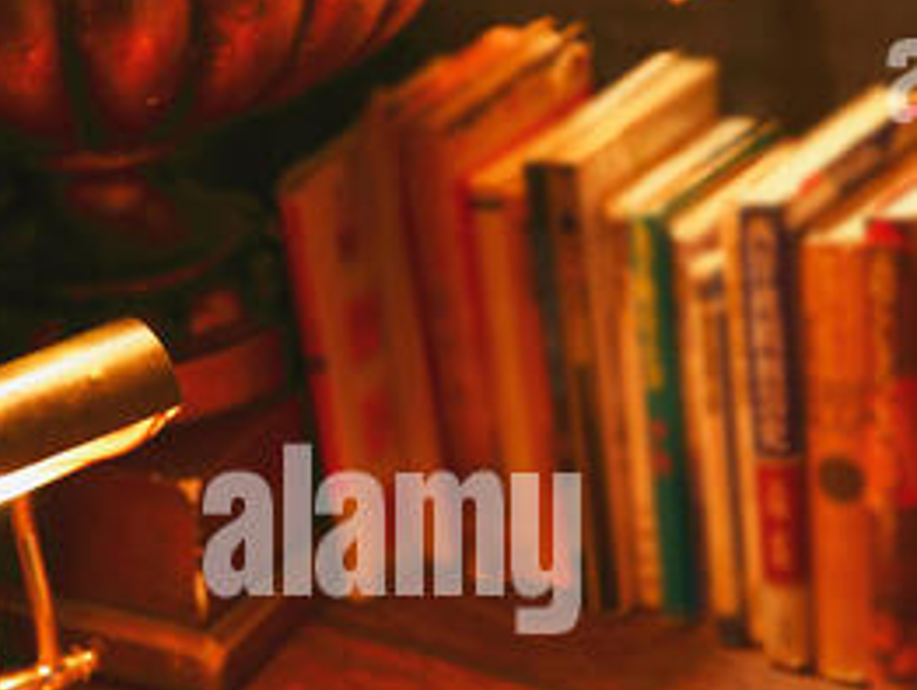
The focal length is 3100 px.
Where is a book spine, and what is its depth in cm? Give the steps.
Position in the image: (778, 436)
Opposite edges: (761, 208), (796, 670)
Apparent span = √((796 - 761)² + (670 - 208)²) = 463 px
Physical span ≈ 16.5 cm
Depth = focal length · physical span / apparent span = 3100 · 16.5 / 463 = 110.5 cm
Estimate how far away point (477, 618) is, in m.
1.19
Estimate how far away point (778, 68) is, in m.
1.18
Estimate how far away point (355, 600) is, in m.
1.21
